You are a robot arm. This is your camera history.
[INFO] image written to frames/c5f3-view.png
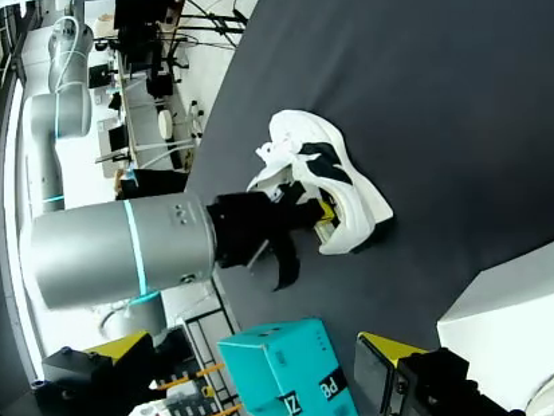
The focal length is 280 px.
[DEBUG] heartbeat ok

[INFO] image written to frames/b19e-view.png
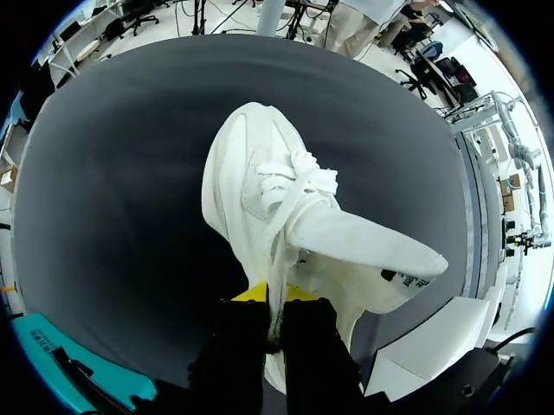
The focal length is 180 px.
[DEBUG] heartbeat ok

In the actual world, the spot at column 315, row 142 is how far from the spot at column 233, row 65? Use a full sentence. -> Between the spot at column 315, row 142 and the spot at column 233, row 65, the distance is 211 millimetres.
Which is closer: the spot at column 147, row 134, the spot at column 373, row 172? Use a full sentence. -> Out of the spot at column 147, row 134 and the spot at column 373, row 172, closest to the camera is the spot at column 147, row 134.
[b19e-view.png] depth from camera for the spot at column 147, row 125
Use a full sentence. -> Looking through the camera, the spot at column 147, row 125 is about 198 millimetres away.
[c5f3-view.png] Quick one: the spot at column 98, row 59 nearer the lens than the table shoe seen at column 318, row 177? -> No
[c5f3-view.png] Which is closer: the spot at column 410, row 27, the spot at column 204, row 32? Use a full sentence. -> Of the spot at column 410, row 27 and the spot at column 204, row 32, the lower depth value goes to the spot at column 410, row 27.
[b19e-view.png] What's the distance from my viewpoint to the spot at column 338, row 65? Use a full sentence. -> The camera's distance to the spot at column 338, row 65 comes out to 305 millimetres.
